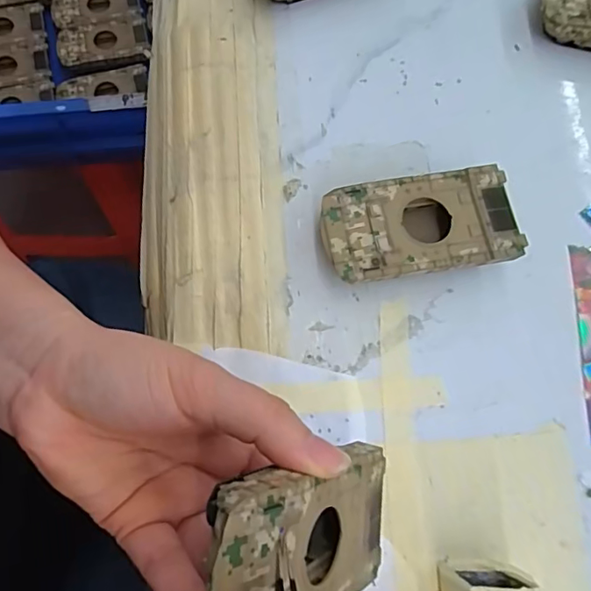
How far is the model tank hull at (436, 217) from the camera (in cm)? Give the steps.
Endpoints: (320, 237), (513, 210)
Real size ≈ 10.3 cm
Size in pixels = √((513 - 320)² + (237 - 210)²) = 195 px
Focal length ≈ 510 px
Distance from the camera = focal length · real size / size in pixels = 510 · 10.3 / 195 = 26.9 cm
